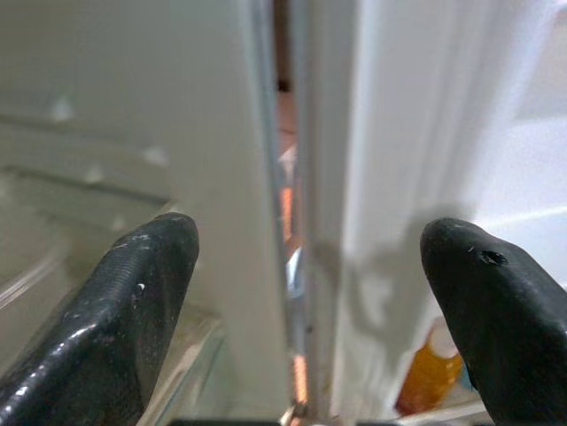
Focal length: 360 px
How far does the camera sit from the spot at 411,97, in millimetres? Somewhere near 187 millimetres.
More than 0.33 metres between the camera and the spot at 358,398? Yes.
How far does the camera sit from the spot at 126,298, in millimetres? 61 millimetres, roughly.
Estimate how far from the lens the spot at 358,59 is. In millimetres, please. The depth is 177 millimetres.
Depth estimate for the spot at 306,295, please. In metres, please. Around 0.34 metres.
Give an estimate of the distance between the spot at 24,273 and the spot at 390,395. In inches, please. Best guess: 16 inches.
